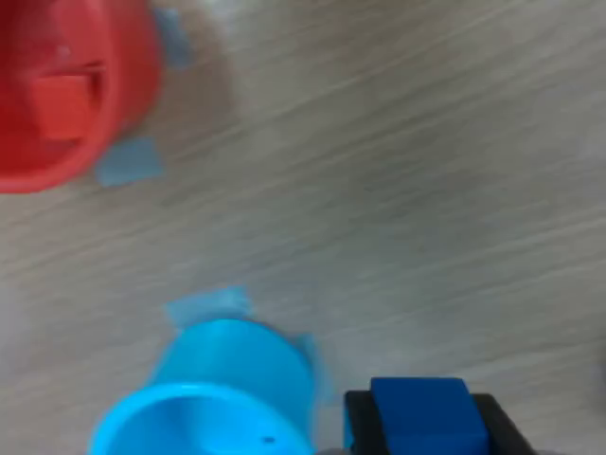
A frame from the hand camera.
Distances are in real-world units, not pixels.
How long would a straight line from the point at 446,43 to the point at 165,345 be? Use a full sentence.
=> distance from the point at 446,43 to the point at 165,345 is roughly 20.4 cm
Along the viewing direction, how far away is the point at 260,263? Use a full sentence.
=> From the lens, the point at 260,263 is about 29.0 cm away.
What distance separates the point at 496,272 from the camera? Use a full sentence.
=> The point at 496,272 has a depth from the camera of 28.1 cm.
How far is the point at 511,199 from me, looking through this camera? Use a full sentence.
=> Along the camera's viewing axis, the point at 511,199 is 26.9 cm out.
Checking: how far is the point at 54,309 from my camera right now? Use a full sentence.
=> The depth of the point at 54,309 is 30.8 cm.
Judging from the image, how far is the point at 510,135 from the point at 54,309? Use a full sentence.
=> In the real scene, the point at 510,135 and the point at 54,309 are separated by 24.3 cm, point to point.
